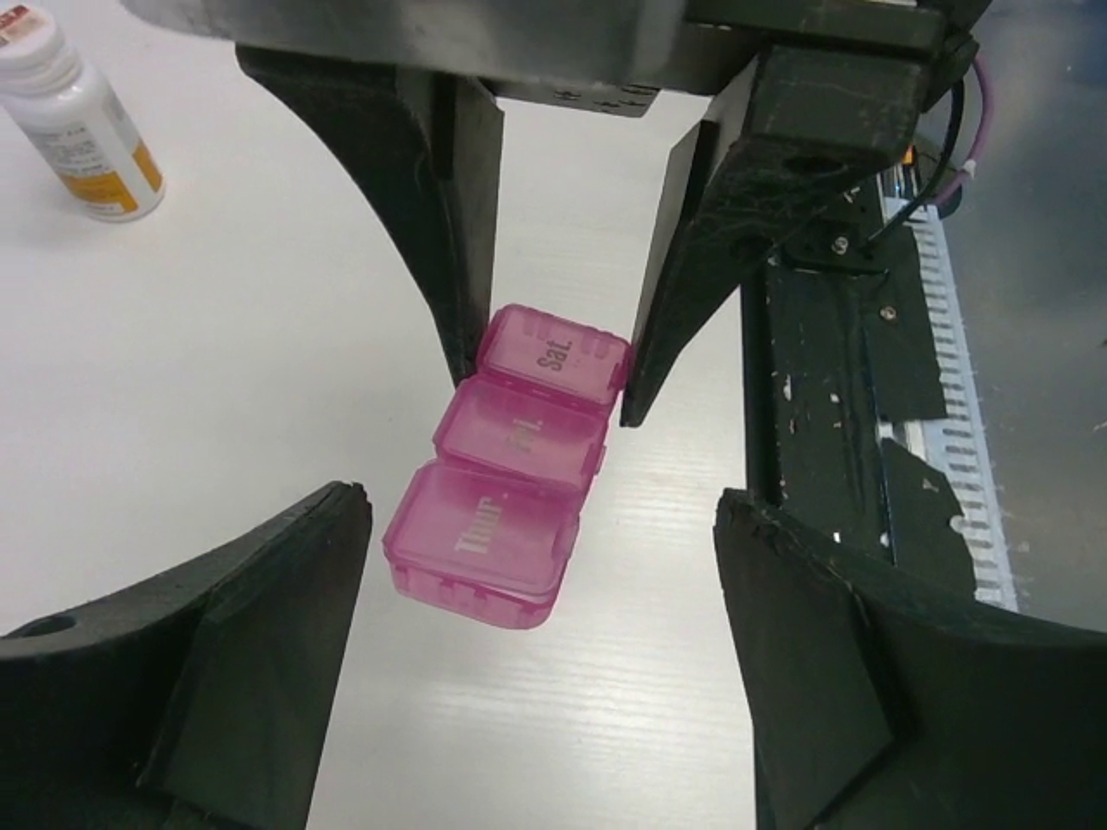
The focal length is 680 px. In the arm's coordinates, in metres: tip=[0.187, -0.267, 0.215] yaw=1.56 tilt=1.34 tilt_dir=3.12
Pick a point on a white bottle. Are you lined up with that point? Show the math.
White bottle: at (78, 121)
Where the gripper would land, going straight down: (538, 512)
Gap right in the image: about -0.235 m
Gap up in the image: about 0.240 m
Image right, in the arm's axes = (cos(yaw), sin(yaw)) = (cos(1.56), sin(1.56)) = (0.011, 1.000)
Image up, in the arm's axes = (-sin(yaw), cos(yaw)) = (-1.000, 0.011)
Move = gap right * image right + gap up * image up = -0.235 * (0.011, 1.000) + 0.240 * (-1.000, 0.011) = (-0.243, -0.232) m
Target = tip + move = (0.187, -0.267) + (-0.243, -0.232) = (-0.056, -0.499) m
Length of the move = sqrt((-0.243)^2 + (-0.232)^2) = 0.336 m
Lined up (within 0.02 m)? 0.336 >= 0.02, so no
